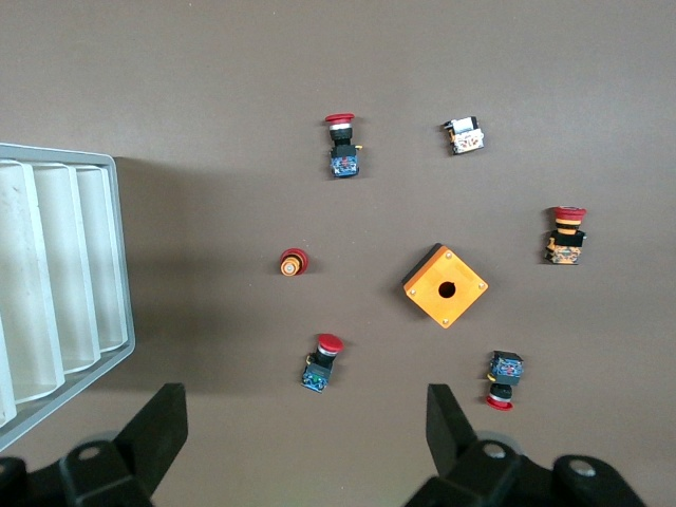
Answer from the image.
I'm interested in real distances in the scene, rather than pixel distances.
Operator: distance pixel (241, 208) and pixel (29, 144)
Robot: 0.306 meters
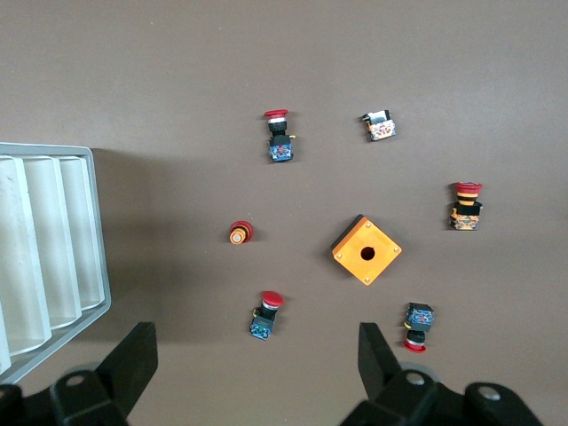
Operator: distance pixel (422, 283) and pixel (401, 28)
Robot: 0.411 meters
